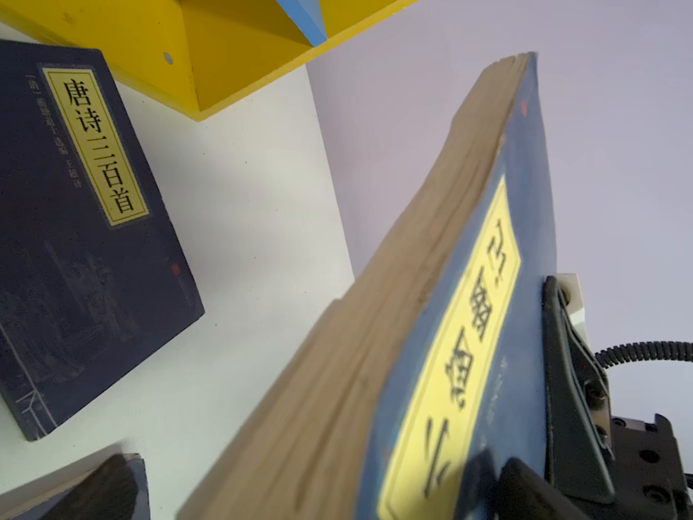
Let me check the distance from pixel (x=421, y=368) to pixel (x=521, y=200). In inches, please.
Answer: 3.2 inches or so.
How far does the camera sit from pixel (x=692, y=185) in inches?
Answer: About 21.9 inches from the camera.
Could you work out the distance between pixel (x=692, y=185) and pixel (x=565, y=147) in inches?
Answer: Best guess: 6.4 inches.
Of pixel (x=421, y=368) and pixel (x=113, y=168), which one is farther from the camera?
Answer: Pixel (x=113, y=168) is the farther one.
